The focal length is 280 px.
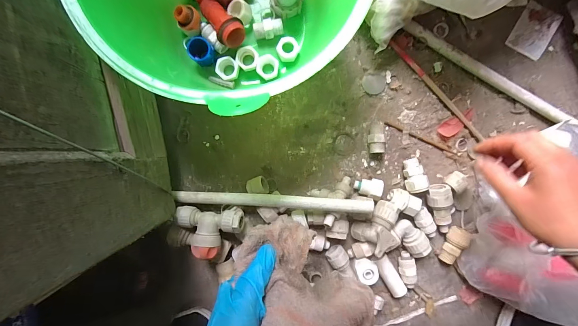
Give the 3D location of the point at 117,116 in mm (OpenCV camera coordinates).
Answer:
(-174, -47, 281)

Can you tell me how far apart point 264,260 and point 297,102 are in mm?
242

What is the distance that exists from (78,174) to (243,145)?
224 millimetres

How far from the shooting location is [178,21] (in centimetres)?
35.6

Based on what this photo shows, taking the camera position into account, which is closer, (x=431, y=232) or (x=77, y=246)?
(x=77, y=246)

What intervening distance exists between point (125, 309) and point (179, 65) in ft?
1.20

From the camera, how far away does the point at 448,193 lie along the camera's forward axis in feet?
1.25

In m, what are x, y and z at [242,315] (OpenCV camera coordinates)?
(-0.034, 0.111, 0.201)

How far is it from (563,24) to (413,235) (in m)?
0.36

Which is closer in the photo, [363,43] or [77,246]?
[77,246]

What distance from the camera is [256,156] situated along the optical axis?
405mm

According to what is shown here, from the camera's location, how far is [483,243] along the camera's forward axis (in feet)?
1.24

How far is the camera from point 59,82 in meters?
0.21

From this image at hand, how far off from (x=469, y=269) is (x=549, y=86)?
11.39 inches

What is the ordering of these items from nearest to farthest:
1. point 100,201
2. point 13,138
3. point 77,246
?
point 13,138, point 77,246, point 100,201

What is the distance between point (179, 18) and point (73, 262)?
0.30m

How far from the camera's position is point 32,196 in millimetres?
162

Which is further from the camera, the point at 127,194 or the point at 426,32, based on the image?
the point at 426,32

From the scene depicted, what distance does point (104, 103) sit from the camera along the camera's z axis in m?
0.27

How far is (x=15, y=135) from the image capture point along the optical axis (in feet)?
0.56

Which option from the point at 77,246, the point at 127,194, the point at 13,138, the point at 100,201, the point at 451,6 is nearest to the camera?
the point at 13,138

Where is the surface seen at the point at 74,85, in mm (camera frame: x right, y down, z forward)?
(-177, -64, 229)

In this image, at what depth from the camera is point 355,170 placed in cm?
40.2
